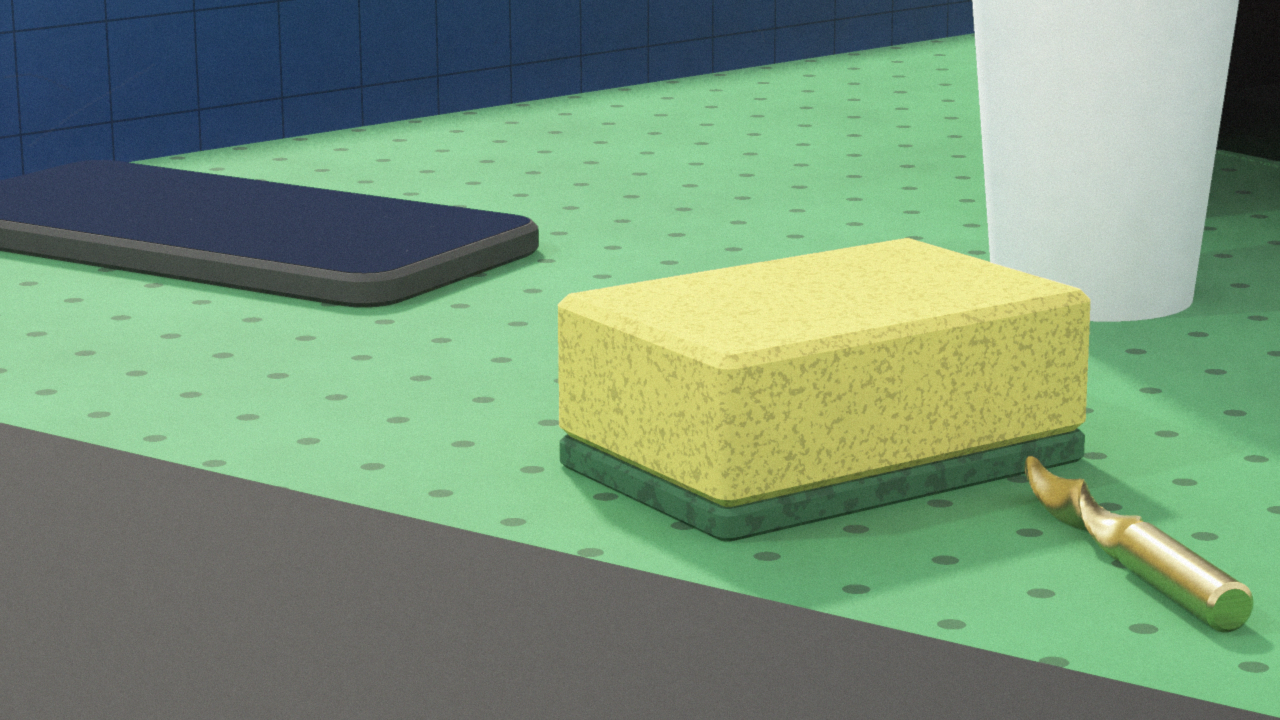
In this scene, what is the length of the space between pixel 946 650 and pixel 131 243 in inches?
12.88

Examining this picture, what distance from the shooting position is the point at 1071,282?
2.045 feet

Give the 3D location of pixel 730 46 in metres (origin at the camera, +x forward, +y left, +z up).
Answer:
(1.101, -0.036, 0.125)

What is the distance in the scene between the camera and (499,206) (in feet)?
2.44

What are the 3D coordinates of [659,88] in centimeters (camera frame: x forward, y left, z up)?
(92.0, -0.7, 9.1)

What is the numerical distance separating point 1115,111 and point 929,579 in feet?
0.59

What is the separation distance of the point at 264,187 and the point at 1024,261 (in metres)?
0.21

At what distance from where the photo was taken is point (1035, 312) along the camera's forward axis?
50.9 centimetres

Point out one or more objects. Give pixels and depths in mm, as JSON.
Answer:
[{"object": "sponge", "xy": [820, 384], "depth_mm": 484}]

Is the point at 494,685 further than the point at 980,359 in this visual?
No

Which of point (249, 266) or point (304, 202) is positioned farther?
point (304, 202)

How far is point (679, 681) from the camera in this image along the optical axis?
15.29 inches

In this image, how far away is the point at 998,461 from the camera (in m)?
0.51

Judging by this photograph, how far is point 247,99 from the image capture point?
956 mm

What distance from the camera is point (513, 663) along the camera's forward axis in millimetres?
395

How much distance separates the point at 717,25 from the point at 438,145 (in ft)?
0.95

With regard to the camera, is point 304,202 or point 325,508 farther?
point 304,202

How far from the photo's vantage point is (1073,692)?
38.4cm
